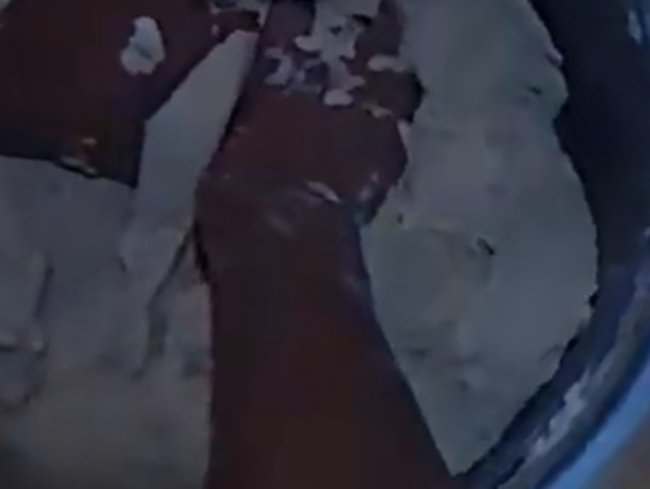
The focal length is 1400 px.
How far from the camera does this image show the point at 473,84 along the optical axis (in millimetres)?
625

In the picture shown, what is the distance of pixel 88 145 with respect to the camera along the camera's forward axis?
0.609 m

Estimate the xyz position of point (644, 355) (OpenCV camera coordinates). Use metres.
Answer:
(0.117, 0.041, 0.509)

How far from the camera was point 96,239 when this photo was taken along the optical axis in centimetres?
62.2

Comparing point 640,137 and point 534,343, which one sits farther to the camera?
point 640,137

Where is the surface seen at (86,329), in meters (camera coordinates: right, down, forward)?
(-0.103, 0.036, 0.622)

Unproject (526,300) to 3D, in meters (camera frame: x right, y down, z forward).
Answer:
(0.085, 0.024, 0.590)

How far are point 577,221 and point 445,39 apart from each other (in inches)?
3.97

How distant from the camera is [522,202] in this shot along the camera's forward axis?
0.602m

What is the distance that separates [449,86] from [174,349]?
168 millimetres

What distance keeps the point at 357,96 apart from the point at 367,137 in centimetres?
2.0

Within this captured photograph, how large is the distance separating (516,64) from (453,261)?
0.106m

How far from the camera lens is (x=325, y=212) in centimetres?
55.7

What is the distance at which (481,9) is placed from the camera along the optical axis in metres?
0.623

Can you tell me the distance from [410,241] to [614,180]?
0.422 feet

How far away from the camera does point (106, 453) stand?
594 millimetres

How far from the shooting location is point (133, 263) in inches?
24.67

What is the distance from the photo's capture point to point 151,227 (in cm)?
62.8

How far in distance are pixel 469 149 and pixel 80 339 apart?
188mm
